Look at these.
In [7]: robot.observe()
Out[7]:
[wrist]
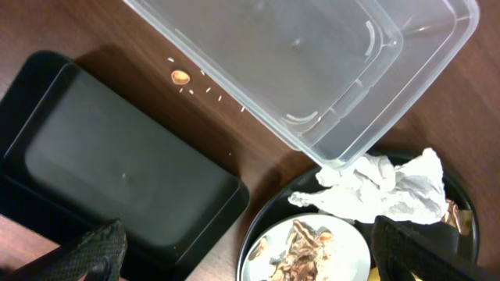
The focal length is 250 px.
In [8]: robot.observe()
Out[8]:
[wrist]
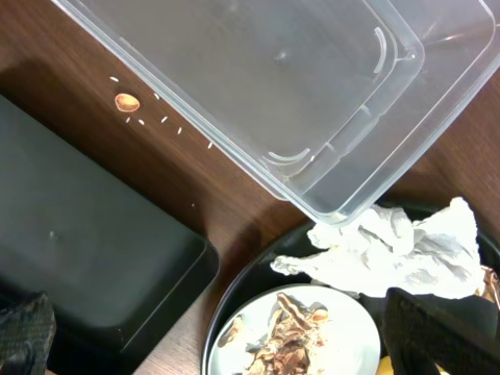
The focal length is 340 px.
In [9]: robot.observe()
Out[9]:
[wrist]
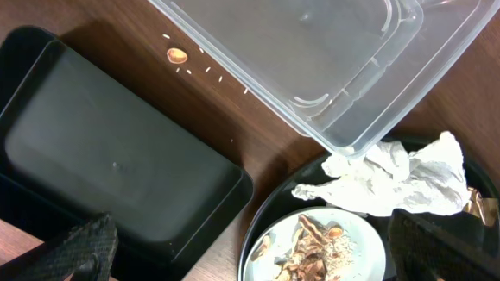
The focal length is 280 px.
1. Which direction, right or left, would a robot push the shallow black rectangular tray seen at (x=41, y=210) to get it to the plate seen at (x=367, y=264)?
Right.
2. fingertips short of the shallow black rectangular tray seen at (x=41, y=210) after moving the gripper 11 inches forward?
No.
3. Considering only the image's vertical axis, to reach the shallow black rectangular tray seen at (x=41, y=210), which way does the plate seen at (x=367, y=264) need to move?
Up.
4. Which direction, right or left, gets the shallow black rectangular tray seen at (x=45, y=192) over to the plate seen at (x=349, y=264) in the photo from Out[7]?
Right.
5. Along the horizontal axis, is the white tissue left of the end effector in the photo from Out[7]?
No.
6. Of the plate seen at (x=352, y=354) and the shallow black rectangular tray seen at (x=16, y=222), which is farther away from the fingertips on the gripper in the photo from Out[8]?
The plate.
